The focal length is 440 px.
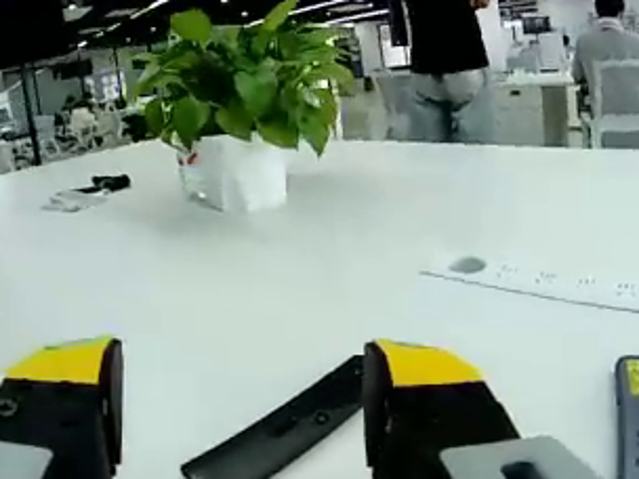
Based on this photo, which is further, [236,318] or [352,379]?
[236,318]

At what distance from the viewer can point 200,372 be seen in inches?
11.15

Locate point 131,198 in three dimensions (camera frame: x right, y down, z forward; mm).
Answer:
(-316, -63, 699)

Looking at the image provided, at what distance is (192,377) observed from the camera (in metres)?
0.279

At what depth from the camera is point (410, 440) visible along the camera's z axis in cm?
7.5

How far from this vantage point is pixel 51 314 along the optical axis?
0.387 meters

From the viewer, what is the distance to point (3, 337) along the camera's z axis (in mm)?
356

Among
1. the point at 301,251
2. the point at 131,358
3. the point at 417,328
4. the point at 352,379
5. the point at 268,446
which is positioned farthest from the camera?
the point at 301,251

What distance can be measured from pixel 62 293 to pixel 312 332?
0.999ft

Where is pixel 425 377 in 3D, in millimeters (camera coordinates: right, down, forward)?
(24, 31, 95)

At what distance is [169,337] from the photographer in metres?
0.326

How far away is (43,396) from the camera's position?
0.073 m

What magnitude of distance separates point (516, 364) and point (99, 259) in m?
0.461

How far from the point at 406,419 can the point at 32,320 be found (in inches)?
16.90

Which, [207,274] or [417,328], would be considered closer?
[417,328]

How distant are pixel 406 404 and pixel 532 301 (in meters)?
0.210

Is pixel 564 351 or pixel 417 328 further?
pixel 417 328

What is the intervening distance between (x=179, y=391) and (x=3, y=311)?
0.295m

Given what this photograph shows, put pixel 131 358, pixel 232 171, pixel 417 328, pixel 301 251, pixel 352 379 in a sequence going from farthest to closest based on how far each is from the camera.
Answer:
pixel 232 171, pixel 301 251, pixel 131 358, pixel 417 328, pixel 352 379

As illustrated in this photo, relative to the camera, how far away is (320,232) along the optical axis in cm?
42.6

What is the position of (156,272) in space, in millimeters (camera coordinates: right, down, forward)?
(-164, 37, 432)

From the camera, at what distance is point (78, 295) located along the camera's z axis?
1.365ft

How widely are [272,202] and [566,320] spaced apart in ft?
1.215
